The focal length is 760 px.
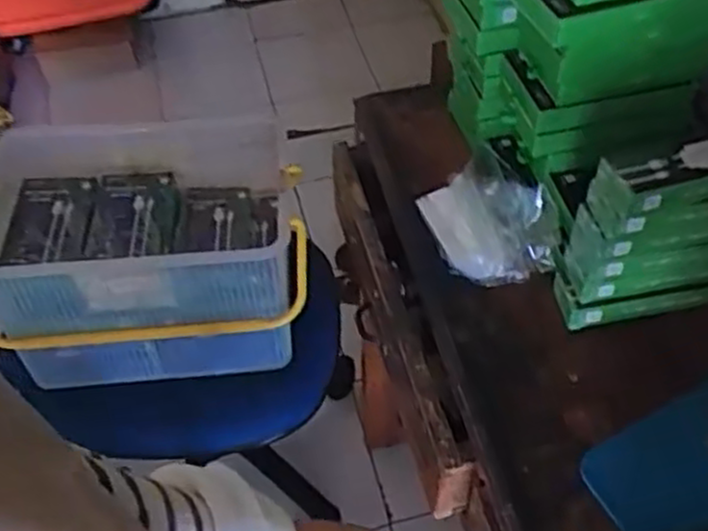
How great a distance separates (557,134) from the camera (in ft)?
2.180

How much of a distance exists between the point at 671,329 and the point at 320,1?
1627 mm

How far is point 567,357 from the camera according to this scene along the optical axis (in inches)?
24.94

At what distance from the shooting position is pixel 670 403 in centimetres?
61.0

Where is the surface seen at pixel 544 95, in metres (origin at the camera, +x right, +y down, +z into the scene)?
(0.162, -0.144, 0.642)

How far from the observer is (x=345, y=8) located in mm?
2038

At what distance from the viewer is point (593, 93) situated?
0.641 metres

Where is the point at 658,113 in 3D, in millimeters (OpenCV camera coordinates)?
(275, -138, 678)

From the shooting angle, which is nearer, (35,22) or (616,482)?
(616,482)

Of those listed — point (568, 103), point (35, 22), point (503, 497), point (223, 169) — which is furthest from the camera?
point (35, 22)

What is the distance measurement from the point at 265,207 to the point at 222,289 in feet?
0.560

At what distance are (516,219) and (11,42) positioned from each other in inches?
59.56

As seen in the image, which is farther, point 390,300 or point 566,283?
point 390,300

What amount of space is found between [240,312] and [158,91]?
1203 mm

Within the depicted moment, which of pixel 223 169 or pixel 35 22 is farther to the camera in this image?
pixel 35 22

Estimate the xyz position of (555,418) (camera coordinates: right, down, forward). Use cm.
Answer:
(16.0, 12.2, 60.0)

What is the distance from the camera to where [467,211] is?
0.683 m

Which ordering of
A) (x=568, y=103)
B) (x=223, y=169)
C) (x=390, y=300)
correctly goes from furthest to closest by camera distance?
1. (x=223, y=169)
2. (x=390, y=300)
3. (x=568, y=103)

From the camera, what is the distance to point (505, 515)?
0.564 meters

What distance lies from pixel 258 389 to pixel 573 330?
1.437 ft

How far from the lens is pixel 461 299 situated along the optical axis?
0.706 m

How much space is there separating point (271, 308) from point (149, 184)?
21.4 centimetres

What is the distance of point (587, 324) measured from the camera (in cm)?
64.2
